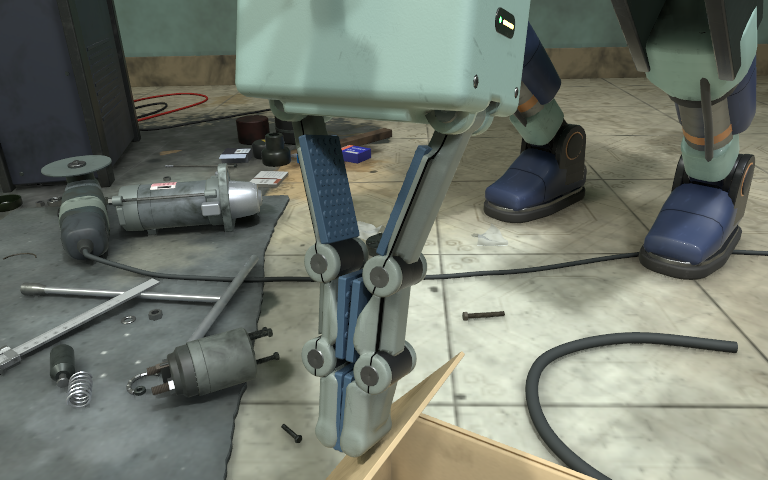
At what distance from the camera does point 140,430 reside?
49.1cm

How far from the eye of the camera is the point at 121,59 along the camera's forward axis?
1295 millimetres

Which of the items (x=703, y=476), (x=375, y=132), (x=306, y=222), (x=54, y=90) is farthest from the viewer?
(x=375, y=132)

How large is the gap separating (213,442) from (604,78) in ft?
6.152

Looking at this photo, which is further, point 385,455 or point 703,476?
point 703,476

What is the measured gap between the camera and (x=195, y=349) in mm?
512

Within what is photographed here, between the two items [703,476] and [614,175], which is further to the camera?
[614,175]

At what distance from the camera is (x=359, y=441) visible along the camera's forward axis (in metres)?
0.237

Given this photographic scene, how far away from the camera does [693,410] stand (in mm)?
503

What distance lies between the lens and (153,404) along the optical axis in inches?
20.48

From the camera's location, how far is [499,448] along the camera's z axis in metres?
0.305

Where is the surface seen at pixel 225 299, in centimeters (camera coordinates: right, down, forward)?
(-17.7, 6.7, 66.1)

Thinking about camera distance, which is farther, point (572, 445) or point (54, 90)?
point (54, 90)

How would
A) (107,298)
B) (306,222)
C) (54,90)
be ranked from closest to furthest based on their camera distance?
1. (107,298)
2. (306,222)
3. (54,90)

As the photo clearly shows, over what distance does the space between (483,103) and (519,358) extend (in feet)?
1.396

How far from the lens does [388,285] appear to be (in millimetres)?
220

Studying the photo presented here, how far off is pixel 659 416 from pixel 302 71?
443 mm

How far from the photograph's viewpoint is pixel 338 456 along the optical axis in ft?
1.528

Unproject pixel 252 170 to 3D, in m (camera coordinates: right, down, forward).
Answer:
(-0.256, -0.135, 1.150)

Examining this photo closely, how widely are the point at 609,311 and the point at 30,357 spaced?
605mm

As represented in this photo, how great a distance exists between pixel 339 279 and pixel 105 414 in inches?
15.00

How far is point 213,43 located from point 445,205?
1381 mm

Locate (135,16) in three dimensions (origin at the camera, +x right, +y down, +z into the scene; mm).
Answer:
(-828, -745, 1968)
